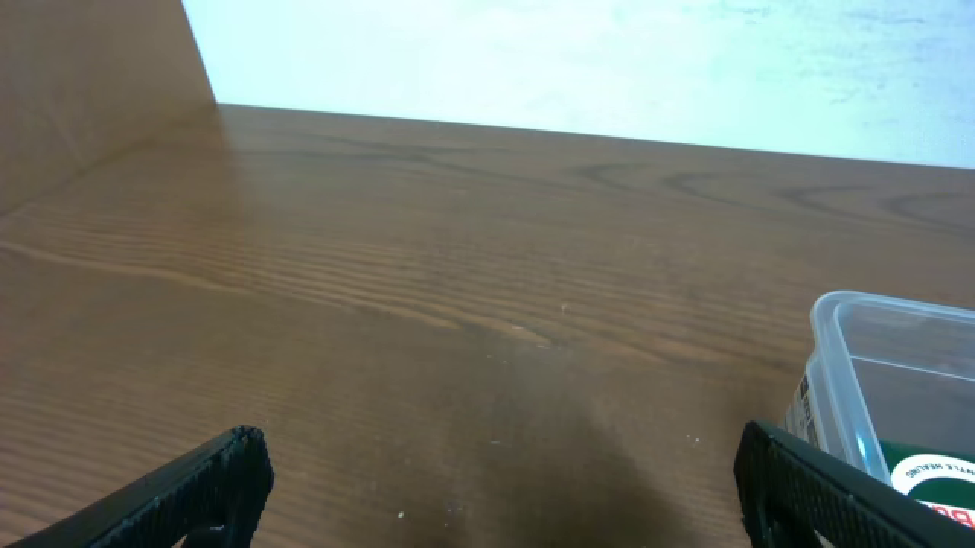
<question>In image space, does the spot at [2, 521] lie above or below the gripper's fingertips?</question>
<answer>below</answer>
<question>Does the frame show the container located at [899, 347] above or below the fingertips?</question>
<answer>above</answer>
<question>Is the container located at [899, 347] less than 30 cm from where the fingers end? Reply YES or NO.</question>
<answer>YES</answer>
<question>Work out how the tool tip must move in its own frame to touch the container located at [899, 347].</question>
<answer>18.5 cm to the right, then 5.5 cm down, then 11.5 cm forward</answer>
